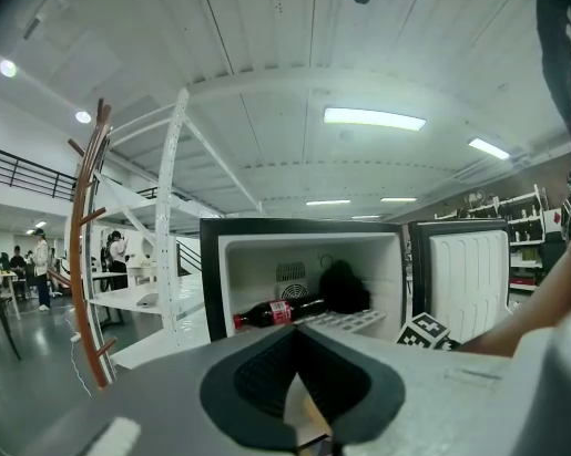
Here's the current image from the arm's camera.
Q: Compute the norm of the vector from the cola bottle seen at (276, 312) to the spot at (138, 247). Reply in plain English.
A: Straight-line distance, the cola bottle seen at (276, 312) to the spot at (138, 247): 450 cm.
Q: Judging by depth only, is the cola bottle seen at (276, 312) nearer to the viewer than the spot at (138, 247)? Write 1 for yes and 0 for no.
A: 1
Q: Which is nearer to the camera, would you say: the spot at (171, 234) or the spot at (386, 157)? Use a full sentence.
A: Of the two, the spot at (171, 234) and the spot at (386, 157), the one nearest the camera is the spot at (171, 234).
Q: The spot at (314, 240) is how far from the spot at (285, 114)? Use a full sentence.
A: Taking depth into account, the spot at (285, 114) and the spot at (314, 240) are 224 cm apart.
Q: Depth estimate for the spot at (171, 203), please. Use a full sentence.
A: In camera coordinates, the spot at (171, 203) has a depth of 60 cm.
Q: Which is closer to the camera if you compare the spot at (314, 240) and the spot at (403, 140)? Use a full sentence.
A: Of the spot at (314, 240) and the spot at (403, 140), the camera is closer to the spot at (314, 240).
Q: How far are the spot at (403, 140) and the spot at (171, 203) from each other? Reply in plain English.
A: Straight-line distance, the spot at (403, 140) to the spot at (171, 203): 324 cm.
